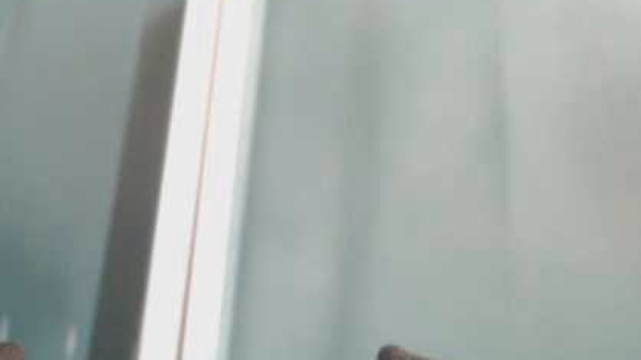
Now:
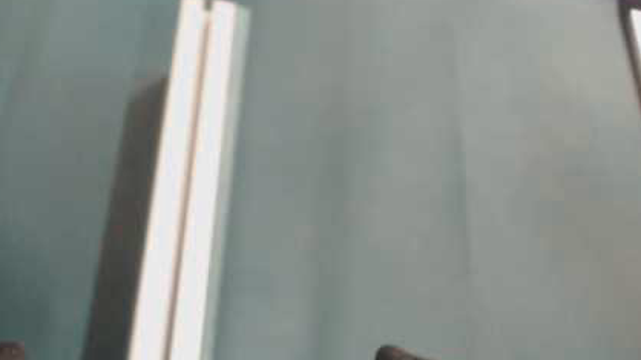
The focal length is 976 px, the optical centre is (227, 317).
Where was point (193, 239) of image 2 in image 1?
[213, 182]
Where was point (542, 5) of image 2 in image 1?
out of view
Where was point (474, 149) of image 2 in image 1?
[515, 80]
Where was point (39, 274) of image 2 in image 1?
[47, 221]
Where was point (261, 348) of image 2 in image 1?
[285, 301]
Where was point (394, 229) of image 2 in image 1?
[429, 169]
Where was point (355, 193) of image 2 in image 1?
[386, 130]
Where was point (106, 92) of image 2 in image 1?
[119, 17]
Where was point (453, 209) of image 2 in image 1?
[492, 147]
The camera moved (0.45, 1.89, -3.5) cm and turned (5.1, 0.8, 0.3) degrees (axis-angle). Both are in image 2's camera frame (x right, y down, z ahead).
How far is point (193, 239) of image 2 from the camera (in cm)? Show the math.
In image 1: (213, 182)
Lens distortion: small
Corrected for the turn = (213, 182) rotated by (-5.1, -0.8, -0.3) degrees = (199, 270)
Shift in y = 270 - 239 = 31 px
Pixels from centre = 270 - 317 = -47 px
Depth = (focal length * move down - pixels from centre * move ahead) / shift = (976 * 1.89 - (-47) * (-3.5)) / 31 = (1844.64 - 164.5) / 31 = 1680.14 / 31 = 54.2 cm
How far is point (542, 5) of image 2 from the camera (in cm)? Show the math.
In image 1: out of view, so can't triangulate
Depth by eye ≈ 75.0 cm
